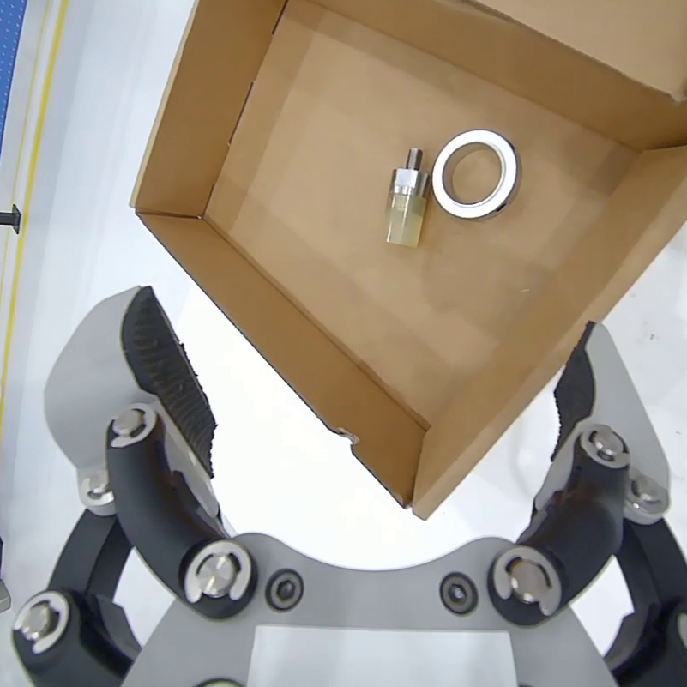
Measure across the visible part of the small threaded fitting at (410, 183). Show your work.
Physical span ≈ 6.0 cm
Edges: (400, 244), (416, 148)
Apparent span = √((416 − 400)² + (244 − 148)²) = 97 px
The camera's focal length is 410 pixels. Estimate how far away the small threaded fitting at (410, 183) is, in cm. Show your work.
Distance from the camera = focal length × physical span / apparent span = 410 × 6.0 / 97 = 25.4 cm
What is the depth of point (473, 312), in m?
0.254
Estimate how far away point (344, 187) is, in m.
0.297
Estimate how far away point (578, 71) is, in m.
0.165
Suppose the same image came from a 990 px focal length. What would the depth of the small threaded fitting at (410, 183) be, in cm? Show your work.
Distance from the camera = focal length × physical span / apparent span = 990 × 6.0 / 97 = 61.2 cm
